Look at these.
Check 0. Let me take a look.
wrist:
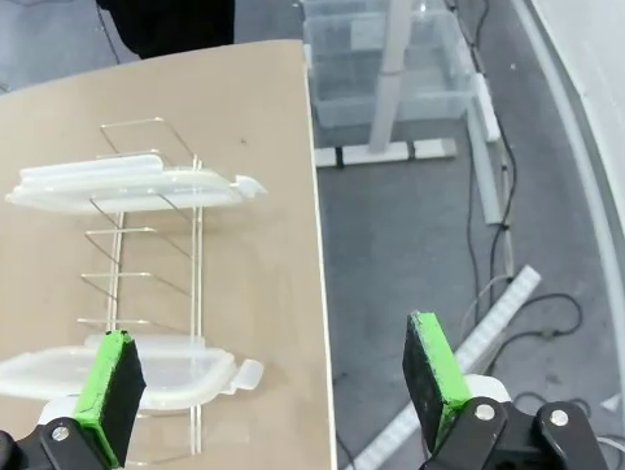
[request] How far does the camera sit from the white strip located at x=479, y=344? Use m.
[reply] Around 1.3 metres
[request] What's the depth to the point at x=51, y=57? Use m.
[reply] Around 1.7 metres
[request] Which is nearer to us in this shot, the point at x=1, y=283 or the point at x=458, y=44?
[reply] The point at x=1, y=283
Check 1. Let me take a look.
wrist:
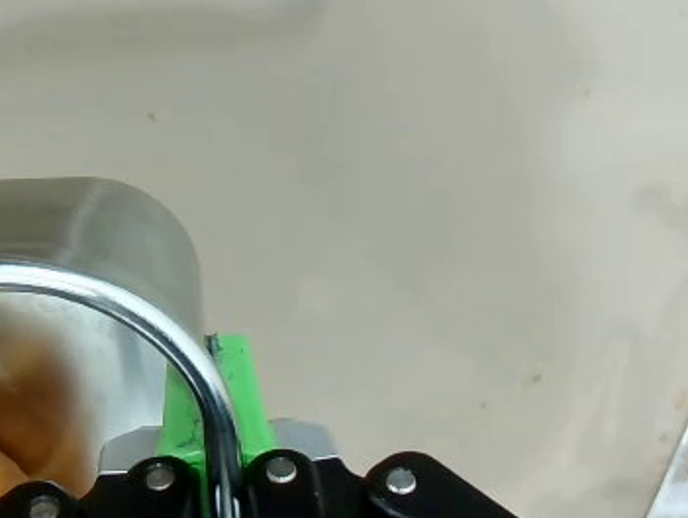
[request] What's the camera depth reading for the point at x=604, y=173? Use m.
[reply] Around 0.3 metres
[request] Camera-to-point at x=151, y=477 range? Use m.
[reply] Around 0.1 metres
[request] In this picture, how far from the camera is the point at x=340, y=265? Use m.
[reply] Around 0.3 metres
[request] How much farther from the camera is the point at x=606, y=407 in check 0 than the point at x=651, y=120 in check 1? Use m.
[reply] 0.9 metres
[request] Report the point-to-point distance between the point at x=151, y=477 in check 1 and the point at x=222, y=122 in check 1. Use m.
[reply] Around 0.2 metres
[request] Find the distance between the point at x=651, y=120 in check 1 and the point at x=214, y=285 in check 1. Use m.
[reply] Around 0.2 metres
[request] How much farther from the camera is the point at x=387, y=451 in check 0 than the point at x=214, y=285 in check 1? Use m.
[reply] 0.9 metres
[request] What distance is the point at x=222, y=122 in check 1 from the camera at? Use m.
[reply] Around 0.3 metres
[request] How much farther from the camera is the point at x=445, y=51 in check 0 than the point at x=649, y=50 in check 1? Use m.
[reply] 1.3 metres
